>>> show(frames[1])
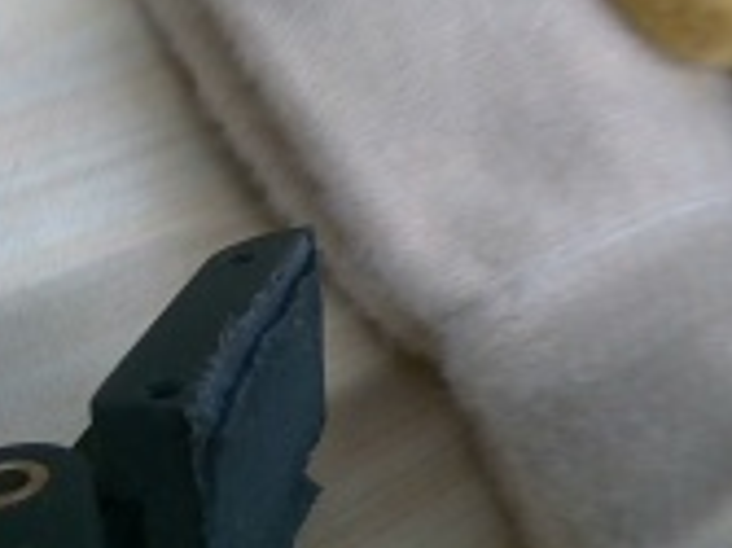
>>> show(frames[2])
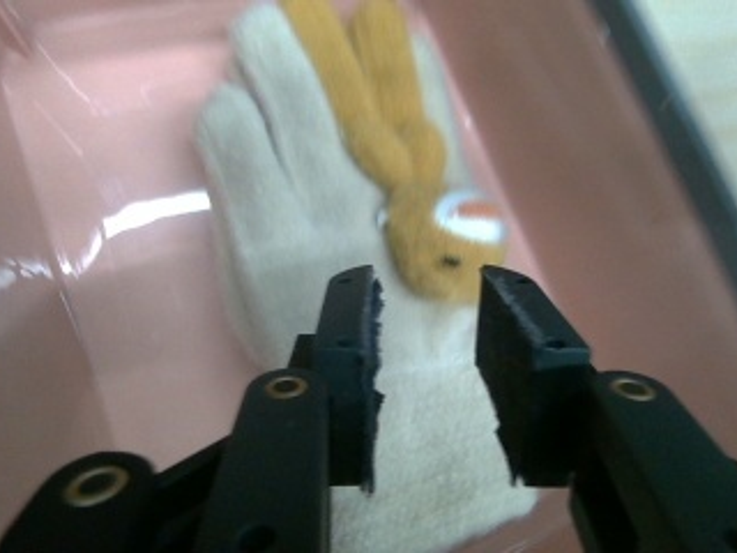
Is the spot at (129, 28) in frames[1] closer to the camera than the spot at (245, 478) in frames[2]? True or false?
false
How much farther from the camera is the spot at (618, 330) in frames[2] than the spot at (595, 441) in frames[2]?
12.0 centimeters
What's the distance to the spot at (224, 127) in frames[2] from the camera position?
16.9 centimeters
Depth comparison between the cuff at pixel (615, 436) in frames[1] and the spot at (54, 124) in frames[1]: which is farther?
the spot at (54, 124) in frames[1]
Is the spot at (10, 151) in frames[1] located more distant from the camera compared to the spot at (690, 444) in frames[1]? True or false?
true
